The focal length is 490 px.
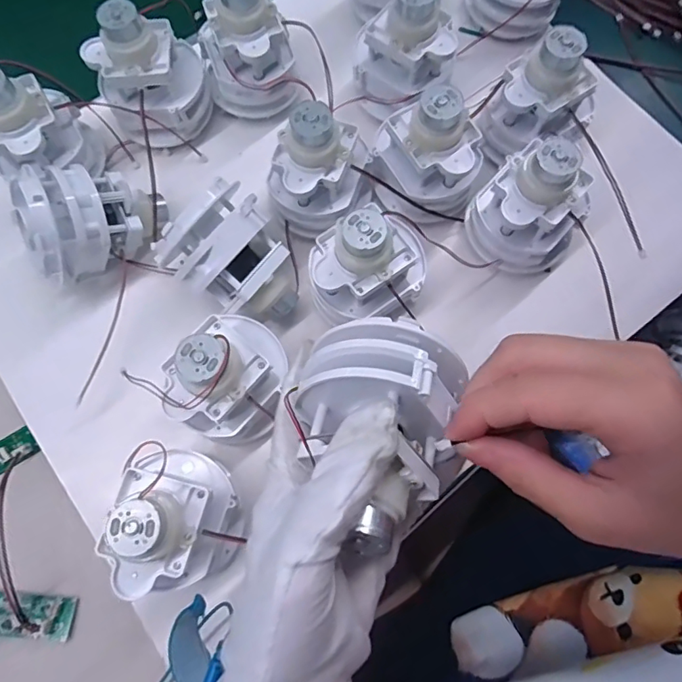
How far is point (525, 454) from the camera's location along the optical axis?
0.178 metres

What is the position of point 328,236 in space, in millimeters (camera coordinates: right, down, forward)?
(-7, -60, 282)

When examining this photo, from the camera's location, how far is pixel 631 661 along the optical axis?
0.748ft

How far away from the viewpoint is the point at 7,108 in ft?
0.960

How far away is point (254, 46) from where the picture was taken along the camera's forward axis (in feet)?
1.042

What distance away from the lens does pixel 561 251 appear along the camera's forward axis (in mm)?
332

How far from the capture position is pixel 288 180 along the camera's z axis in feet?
0.963

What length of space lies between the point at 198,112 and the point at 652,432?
13.62 inches

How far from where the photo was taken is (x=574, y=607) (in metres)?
0.298

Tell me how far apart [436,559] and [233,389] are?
32.3cm

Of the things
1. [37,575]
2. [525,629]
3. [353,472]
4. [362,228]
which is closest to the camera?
[353,472]

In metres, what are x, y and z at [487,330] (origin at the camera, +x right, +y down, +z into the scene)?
(0.103, -0.007, 0.349)

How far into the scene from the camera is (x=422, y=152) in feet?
0.965

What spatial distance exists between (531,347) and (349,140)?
0.187 metres

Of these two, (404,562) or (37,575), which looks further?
(404,562)

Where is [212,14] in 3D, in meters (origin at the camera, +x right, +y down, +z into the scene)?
(-0.083, -0.211, 0.319)

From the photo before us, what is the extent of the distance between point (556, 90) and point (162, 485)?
0.316 m

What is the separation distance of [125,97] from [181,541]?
285 millimetres

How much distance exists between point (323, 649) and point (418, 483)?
0.065 meters

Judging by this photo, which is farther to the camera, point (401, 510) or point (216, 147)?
point (216, 147)

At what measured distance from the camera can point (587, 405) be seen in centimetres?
15.3

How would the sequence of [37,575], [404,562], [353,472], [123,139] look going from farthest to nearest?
[404,562] → [123,139] → [37,575] → [353,472]

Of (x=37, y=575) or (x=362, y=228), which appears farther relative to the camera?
(x=37, y=575)
